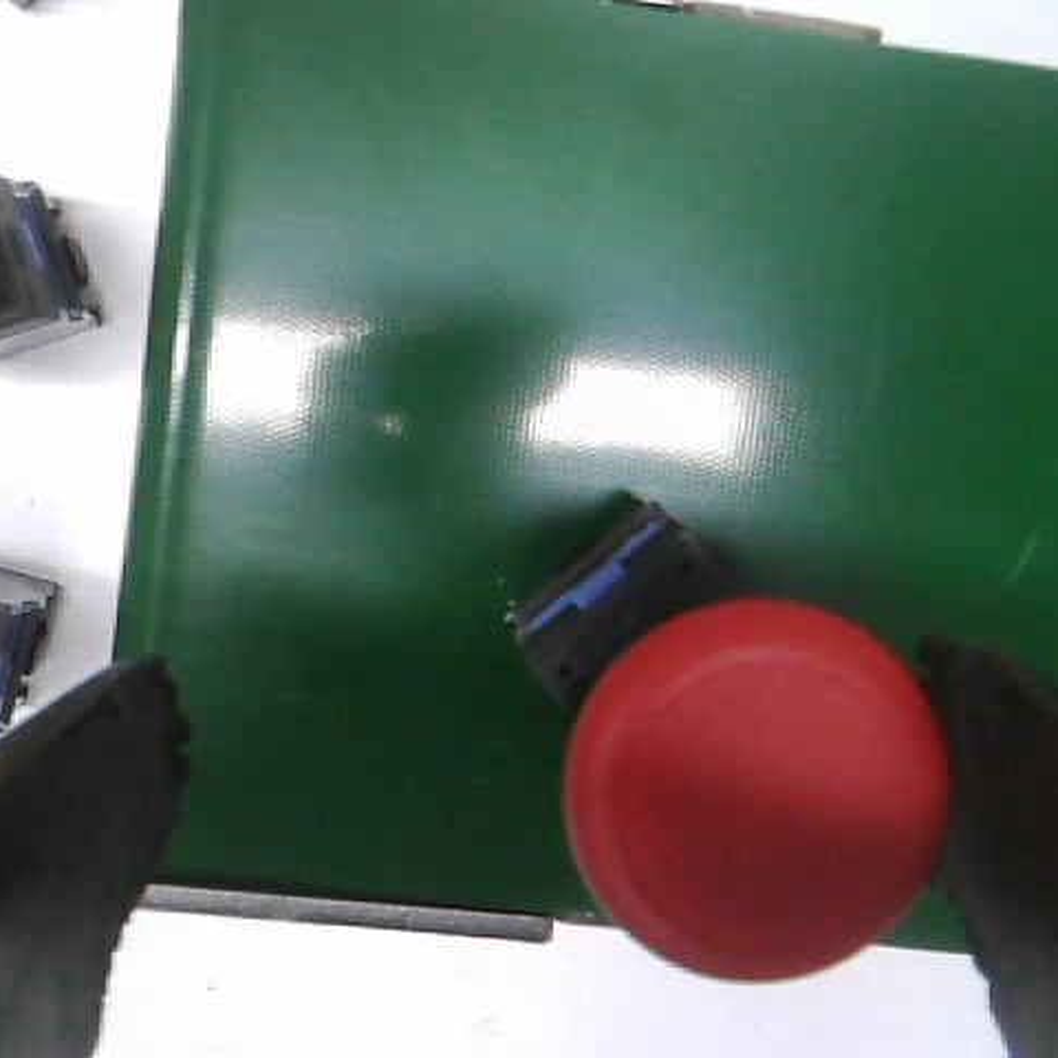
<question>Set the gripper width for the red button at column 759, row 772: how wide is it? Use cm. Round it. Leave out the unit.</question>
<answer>4</answer>
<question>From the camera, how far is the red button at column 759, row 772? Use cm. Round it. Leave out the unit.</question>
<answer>11</answer>
